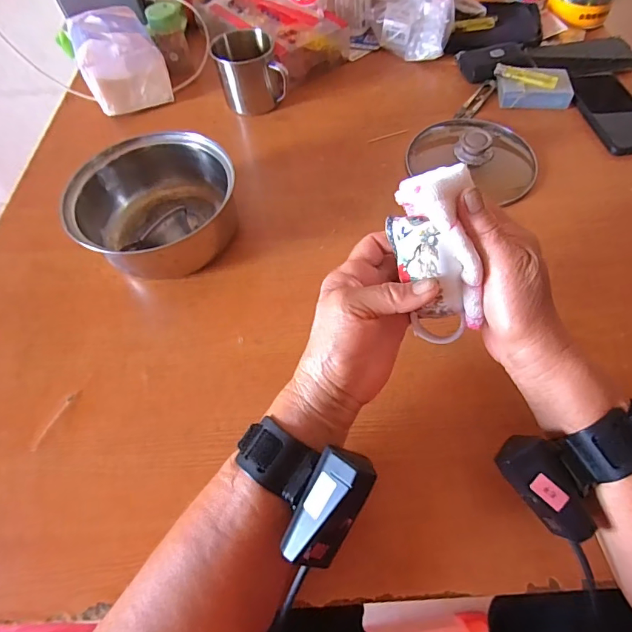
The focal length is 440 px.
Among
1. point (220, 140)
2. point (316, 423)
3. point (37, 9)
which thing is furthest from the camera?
point (37, 9)

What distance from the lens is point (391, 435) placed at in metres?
0.376

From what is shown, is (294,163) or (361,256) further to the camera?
(294,163)

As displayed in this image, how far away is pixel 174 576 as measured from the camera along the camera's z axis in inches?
10.93

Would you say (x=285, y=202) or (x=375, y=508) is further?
(x=285, y=202)

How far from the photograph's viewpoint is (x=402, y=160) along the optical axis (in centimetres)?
53.3

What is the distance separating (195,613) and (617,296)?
1.481 ft

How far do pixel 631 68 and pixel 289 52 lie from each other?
493 millimetres

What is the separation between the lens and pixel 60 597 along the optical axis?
1.128ft

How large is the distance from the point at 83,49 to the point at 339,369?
1.816 feet

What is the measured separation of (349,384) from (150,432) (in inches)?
7.82

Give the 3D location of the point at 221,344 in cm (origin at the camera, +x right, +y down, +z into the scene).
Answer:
(-8.9, 2.6, 43.4)

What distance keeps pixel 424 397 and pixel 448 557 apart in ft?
0.414

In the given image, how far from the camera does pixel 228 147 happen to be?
58.1 cm

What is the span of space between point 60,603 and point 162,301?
0.843ft

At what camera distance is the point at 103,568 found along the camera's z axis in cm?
35.3

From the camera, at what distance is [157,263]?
0.446m

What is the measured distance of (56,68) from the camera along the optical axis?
32.55 inches

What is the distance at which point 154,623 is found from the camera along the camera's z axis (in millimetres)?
268

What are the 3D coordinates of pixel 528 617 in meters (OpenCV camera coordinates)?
(0.213, 0.299, 0.428)

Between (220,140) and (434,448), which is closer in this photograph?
(434,448)

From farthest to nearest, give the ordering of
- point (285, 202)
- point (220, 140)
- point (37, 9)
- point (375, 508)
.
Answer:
point (37, 9), point (220, 140), point (285, 202), point (375, 508)

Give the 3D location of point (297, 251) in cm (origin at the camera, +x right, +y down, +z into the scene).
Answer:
(-1.8, -7.3, 48.7)
